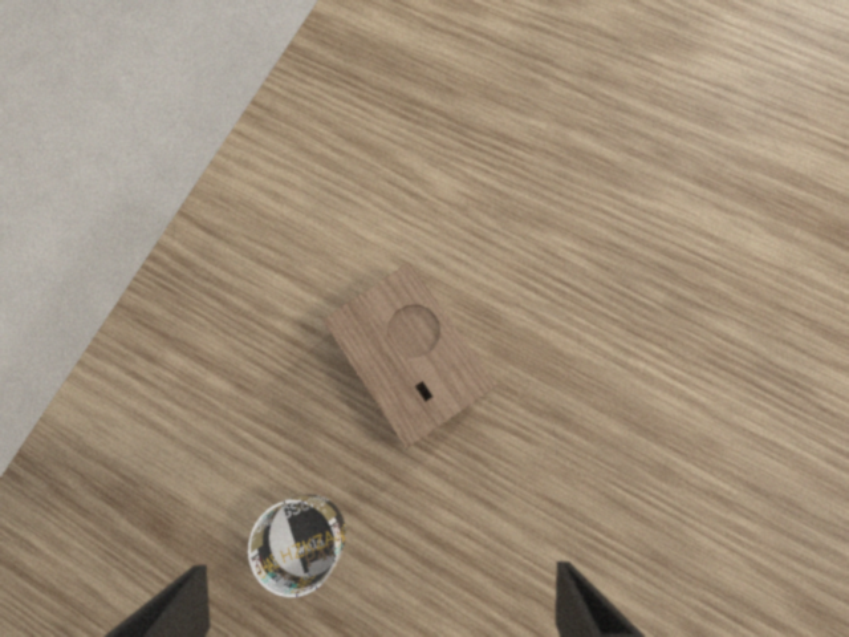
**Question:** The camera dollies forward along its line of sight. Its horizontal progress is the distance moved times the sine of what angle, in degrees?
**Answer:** 11

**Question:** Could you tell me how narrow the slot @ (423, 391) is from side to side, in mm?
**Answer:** 6

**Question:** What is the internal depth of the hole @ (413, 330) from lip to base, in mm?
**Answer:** 3

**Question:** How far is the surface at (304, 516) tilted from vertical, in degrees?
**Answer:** 90

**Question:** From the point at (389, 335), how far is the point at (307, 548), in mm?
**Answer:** 139

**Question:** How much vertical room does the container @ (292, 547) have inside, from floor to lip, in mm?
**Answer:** 26

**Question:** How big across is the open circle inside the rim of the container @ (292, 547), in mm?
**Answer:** 48

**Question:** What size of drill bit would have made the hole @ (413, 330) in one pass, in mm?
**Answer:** 32

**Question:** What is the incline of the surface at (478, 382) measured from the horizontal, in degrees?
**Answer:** 0

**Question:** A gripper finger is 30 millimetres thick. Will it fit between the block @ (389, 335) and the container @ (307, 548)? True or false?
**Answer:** true

